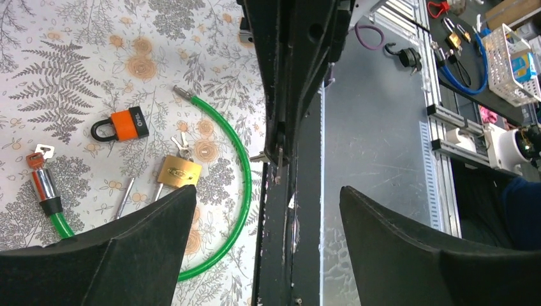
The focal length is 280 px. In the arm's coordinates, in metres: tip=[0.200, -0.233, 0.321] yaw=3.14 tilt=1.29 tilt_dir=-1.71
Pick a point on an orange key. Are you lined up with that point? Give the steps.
Orange key: pixel (34, 160)
Where the gripper would land if it went straight down: (179, 237)
Offset right in the picture ≈ -0.192 m
Offset up in the picture ≈ 0.084 m
Picture right, in the arm's axes = (cos(yaw), sin(yaw)) = (cos(3.14), sin(3.14)) = (-1.000, 0.002)
Picture up, in the arm's axes = (-sin(yaw), cos(yaw)) = (-0.002, -1.000)
Move = offset right × picture right + offset up × picture up = -0.192 × (-1.000, 0.002) + 0.084 × (-0.002, -1.000) = (0.192, -0.084) m
New position = tip + move = (0.200, -0.233) + (0.192, -0.084) = (0.392, -0.317) m
Length of the move = √(0.192² + (-0.084)²) = 0.210 m
Lined up (within 0.02 m)? 0.210 ≥ 0.02, so no
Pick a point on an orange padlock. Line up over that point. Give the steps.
Orange padlock: pixel (122, 124)
Where the gripper would land if it went straight down: (179, 237)
Offset right in the picture ≈ -0.103 m
Offset up in the picture ≈ 0.149 m
Picture right, in the arm's axes = (cos(yaw), sin(yaw)) = (cos(3.14), sin(3.14)) = (-1.000, 0.002)
Picture up, in the arm's axes = (-sin(yaw), cos(yaw)) = (-0.002, -1.000)
Move = offset right × picture right + offset up × picture up = -0.103 × (-1.000, 0.002) + 0.149 × (-0.002, -1.000) = (0.103, -0.149) m
New position = tip + move = (0.200, -0.233) + (0.103, -0.149) = (0.303, -0.382) m
Length of the move = √(0.103² + (-0.149)²) = 0.181 m
Lined up already (within 0.02 m)? 0.181 ≥ 0.02, so no
